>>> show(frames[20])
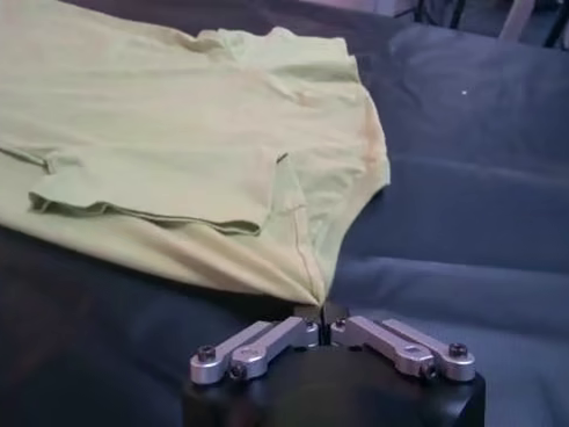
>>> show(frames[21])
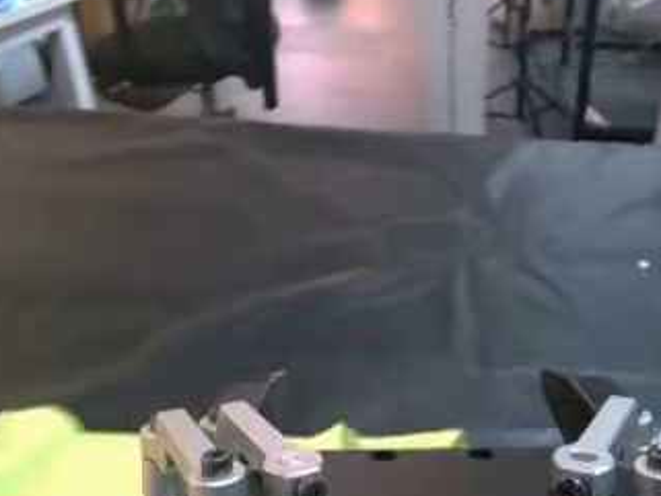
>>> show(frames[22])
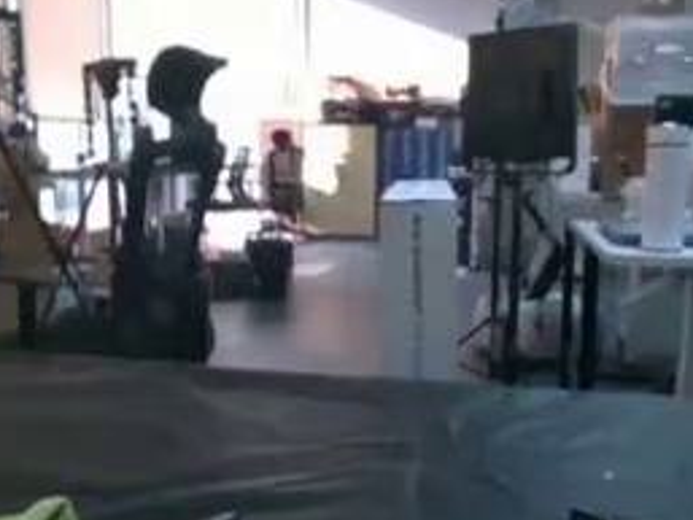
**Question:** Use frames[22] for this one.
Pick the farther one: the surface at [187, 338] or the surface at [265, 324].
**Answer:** the surface at [265, 324]

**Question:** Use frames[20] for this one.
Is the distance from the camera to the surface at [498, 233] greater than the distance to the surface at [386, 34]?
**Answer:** no

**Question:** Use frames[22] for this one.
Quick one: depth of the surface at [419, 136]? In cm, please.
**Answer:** 702.8 cm

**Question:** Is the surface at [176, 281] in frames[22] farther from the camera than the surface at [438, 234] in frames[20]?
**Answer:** yes

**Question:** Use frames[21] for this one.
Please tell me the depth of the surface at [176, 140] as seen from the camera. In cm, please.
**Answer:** 59.4 cm

